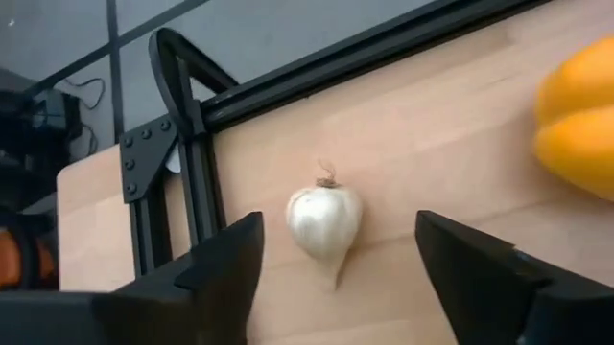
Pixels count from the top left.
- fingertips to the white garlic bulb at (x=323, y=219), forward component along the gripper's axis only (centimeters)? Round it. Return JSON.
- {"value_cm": 5}
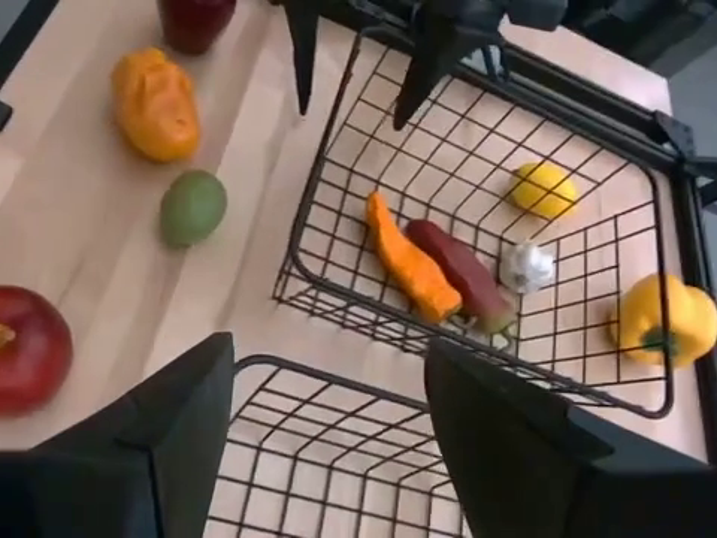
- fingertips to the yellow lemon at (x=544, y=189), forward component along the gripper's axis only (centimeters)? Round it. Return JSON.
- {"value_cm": 38}
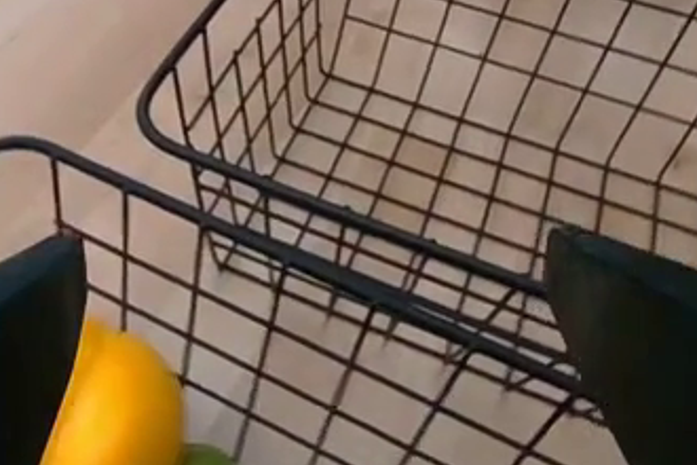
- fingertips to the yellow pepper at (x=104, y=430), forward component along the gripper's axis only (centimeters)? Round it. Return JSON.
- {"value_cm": 8}
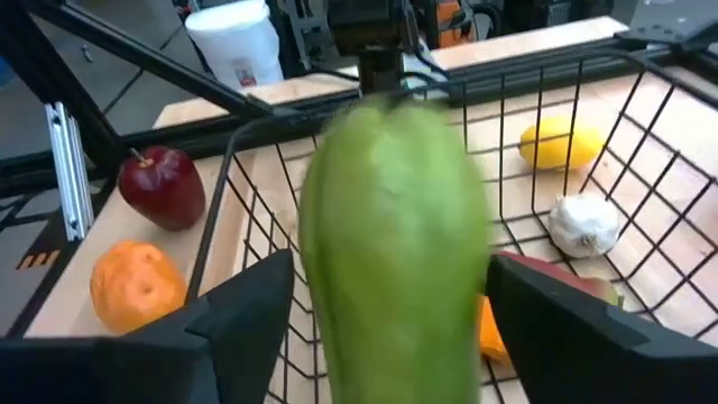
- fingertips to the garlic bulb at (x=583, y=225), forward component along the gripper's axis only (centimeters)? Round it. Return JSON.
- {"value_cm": 14}
